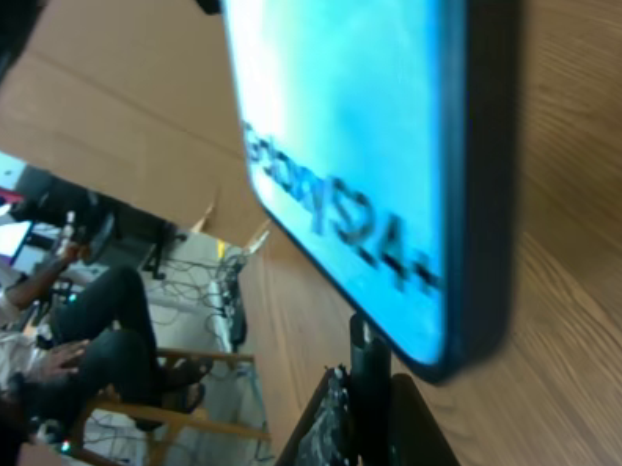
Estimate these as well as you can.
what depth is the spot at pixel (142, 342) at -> 86.2 in
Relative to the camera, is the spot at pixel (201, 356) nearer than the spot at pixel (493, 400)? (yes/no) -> no
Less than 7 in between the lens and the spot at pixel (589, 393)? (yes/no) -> no
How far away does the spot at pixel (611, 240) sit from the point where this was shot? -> 15.3 in
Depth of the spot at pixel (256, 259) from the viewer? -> 37.4 in
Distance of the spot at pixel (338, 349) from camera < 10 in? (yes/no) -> no
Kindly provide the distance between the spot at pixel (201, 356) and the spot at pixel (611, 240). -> 100.1 in
